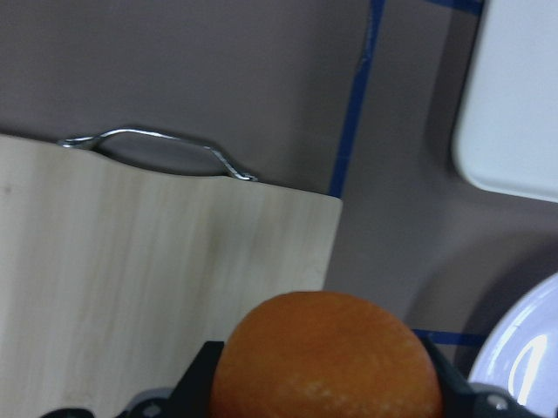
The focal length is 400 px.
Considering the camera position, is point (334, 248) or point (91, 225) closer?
point (91, 225)

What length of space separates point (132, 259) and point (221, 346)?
12.3 cm

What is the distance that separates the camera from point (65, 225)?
0.24 metres

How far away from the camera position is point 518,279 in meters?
0.32

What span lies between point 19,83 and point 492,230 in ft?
1.07

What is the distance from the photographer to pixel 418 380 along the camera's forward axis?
0.365 ft

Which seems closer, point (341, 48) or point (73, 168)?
point (73, 168)

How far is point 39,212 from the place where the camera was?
23.2cm

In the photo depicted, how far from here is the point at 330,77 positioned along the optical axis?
262 millimetres

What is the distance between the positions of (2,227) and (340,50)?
0.754 ft

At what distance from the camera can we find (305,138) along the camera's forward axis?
0.868ft

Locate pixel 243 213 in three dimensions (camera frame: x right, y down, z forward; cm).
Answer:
(-2.5, 0.4, 25.8)

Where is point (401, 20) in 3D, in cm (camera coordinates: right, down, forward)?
(7.8, -12.4, 26.6)

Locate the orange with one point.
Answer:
(326, 356)

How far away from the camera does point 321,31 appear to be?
256 mm

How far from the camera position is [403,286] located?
0.970ft

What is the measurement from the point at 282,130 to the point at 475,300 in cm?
19.8

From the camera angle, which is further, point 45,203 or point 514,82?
point 514,82
